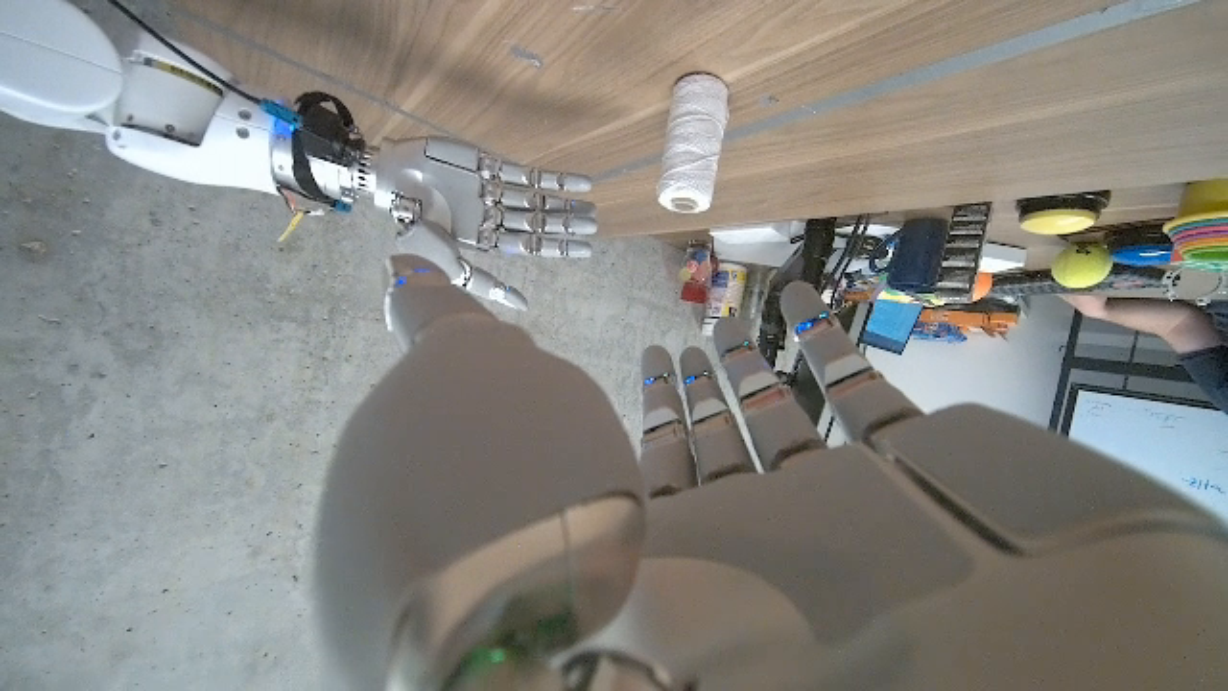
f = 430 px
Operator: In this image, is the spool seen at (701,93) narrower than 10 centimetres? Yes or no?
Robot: yes
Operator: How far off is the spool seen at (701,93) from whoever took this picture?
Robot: approximately 36.8 centimetres
